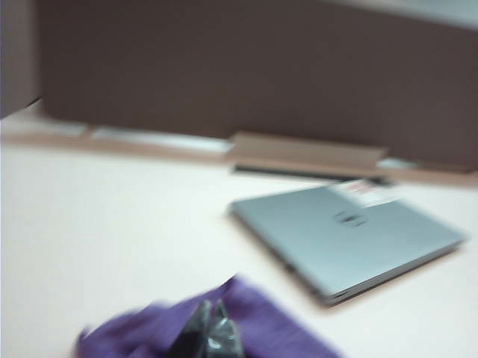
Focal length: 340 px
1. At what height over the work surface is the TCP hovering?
About 7.7 inches
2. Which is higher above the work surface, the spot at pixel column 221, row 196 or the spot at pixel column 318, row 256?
The spot at pixel column 318, row 256
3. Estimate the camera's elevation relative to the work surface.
About 10.6 inches
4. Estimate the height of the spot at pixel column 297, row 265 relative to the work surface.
About 0.8 inches
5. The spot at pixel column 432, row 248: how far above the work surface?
About 0.8 inches
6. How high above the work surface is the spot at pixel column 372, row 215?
About 0.8 inches
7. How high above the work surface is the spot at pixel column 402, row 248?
About 0.8 inches
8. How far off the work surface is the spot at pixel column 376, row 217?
About 0.8 inches
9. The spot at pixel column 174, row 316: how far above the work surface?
About 0.7 inches
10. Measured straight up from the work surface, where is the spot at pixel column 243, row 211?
About 0.8 inches
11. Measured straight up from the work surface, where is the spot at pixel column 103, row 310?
About 0.0 inches
